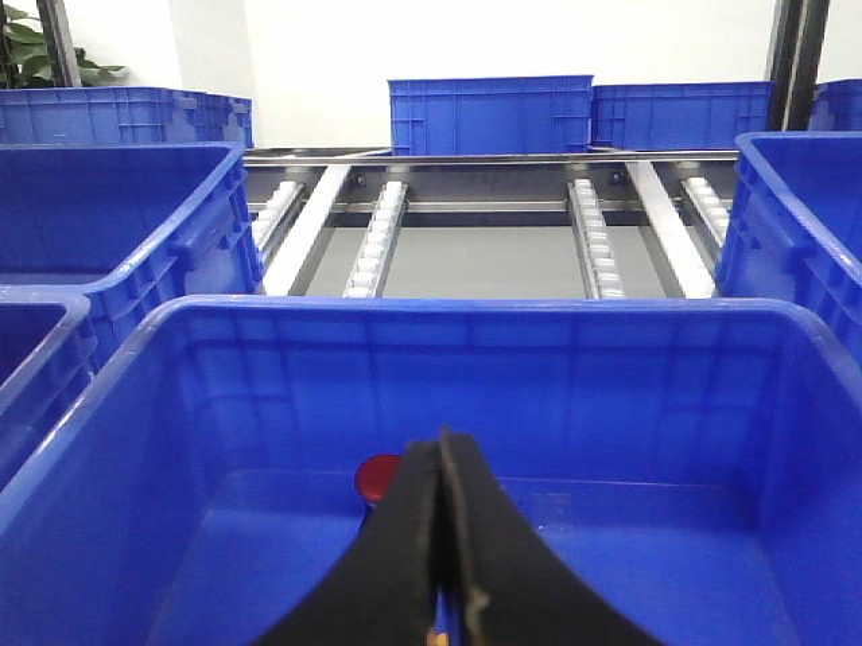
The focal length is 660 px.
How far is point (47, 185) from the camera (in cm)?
74.1
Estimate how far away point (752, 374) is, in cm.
43.2
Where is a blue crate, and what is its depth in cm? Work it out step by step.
Location: (540, 113)
Edges: (390, 119), (588, 113)
Apparent span = sqrt((588 - 390)^2 + (119 - 113)^2) = 198 px
True span: about 38.0 cm
Depth = focal length * true span / apparent span = 660 * 38.0 / 198 = 126.7 cm
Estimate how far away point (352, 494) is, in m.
0.496
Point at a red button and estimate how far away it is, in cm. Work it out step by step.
Location: (375, 471)
Edges: (363, 497), (385, 453)
Apparent span = sqrt((385 - 363)^2 + (497 - 453)^2) = 49 px
True span: about 3.2 cm
Depth = focal length * true span / apparent span = 660 * 3.2 / 49 = 43.1 cm
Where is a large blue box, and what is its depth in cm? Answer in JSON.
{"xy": [795, 232], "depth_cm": 51.8}
